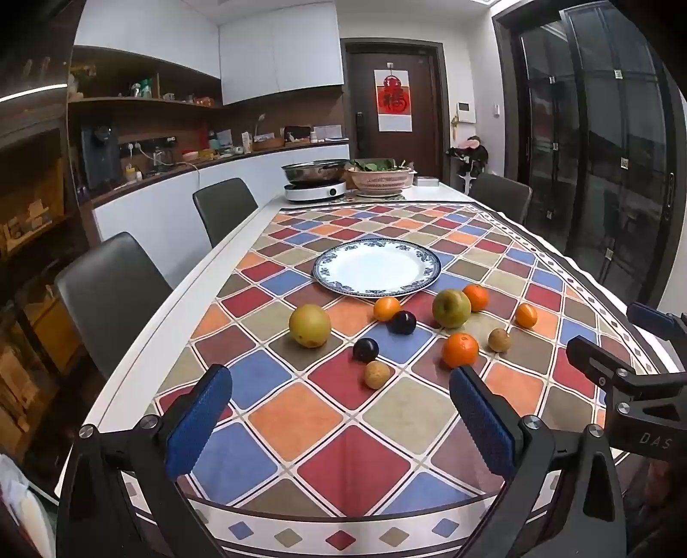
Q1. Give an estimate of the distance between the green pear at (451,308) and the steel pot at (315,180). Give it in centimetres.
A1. Around 81.6 centimetres, point to point.

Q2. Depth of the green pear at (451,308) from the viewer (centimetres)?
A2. About 29.2 centimetres from the camera.

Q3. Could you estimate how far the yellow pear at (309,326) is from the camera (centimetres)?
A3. I'd estimate 28.6 centimetres.

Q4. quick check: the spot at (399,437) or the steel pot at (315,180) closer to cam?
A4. The spot at (399,437) is closest.

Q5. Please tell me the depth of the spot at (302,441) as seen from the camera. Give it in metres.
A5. Depth: 0.204 metres.

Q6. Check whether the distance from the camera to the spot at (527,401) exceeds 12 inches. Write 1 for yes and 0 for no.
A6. 0

